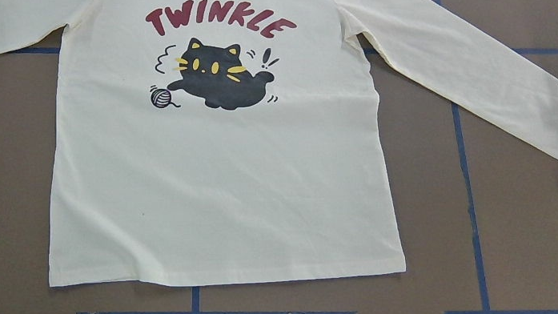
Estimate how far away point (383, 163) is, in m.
0.828
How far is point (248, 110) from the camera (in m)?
0.848
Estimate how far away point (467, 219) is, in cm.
80.4
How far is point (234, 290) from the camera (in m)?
0.767
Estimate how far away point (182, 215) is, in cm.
79.9
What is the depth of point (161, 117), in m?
0.853
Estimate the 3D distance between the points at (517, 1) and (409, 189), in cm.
39.0
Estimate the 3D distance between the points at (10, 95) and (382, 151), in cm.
57.3
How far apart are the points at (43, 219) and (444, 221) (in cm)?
57.4
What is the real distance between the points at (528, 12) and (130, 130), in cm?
68.3
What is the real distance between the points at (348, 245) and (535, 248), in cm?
26.5
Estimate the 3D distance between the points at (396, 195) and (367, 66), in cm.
21.0
